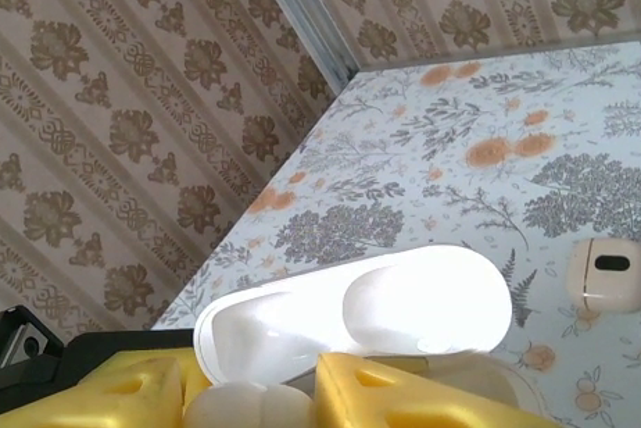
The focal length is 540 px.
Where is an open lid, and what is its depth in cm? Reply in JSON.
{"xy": [380, 309], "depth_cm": 10.0}
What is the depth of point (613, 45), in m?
0.521
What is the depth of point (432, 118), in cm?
60.8
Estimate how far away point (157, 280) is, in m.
0.715
